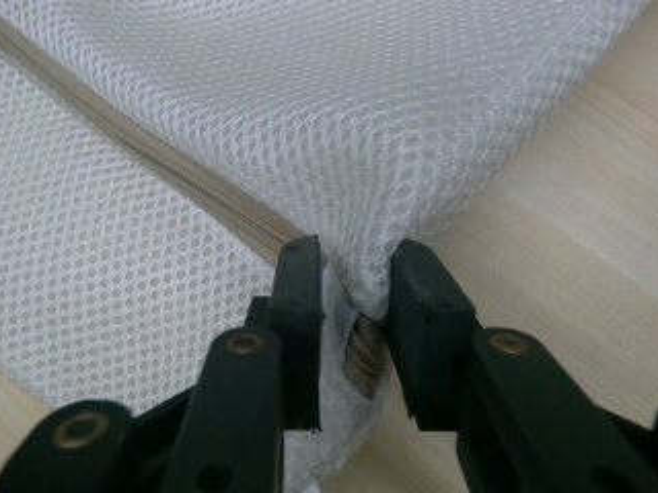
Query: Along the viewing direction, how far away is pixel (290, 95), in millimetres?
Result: Close to 126 millimetres.
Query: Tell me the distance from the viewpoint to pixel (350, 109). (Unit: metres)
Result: I'd estimate 0.113 metres.
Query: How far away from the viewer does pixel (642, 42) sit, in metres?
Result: Roughly 0.151 metres.
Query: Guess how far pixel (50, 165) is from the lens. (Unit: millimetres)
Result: Estimated at 154 millimetres.
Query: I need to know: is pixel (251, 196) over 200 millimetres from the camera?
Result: no
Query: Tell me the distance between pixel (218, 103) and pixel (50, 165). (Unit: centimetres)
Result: Estimated: 7.2 centimetres.
